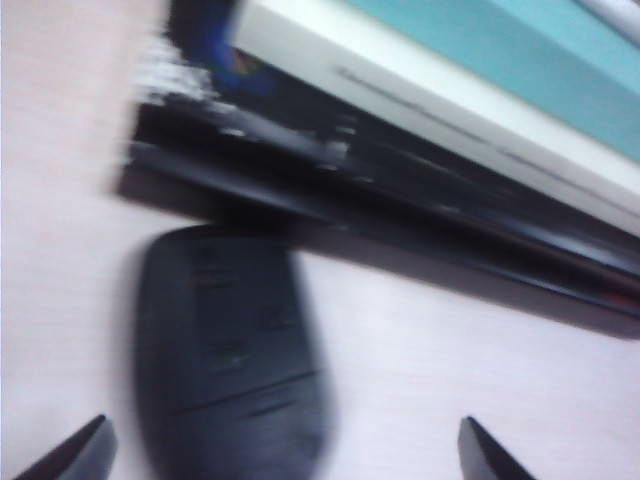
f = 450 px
Say whether the arm needs to shift left or right to align with the black mouse at pixel x=232, y=409. Answer: Left
How far does the hand have to reach forward to get level with the black mouse at pixel x=232, y=409? I need it in cm. Round it. Answer: About 2 cm
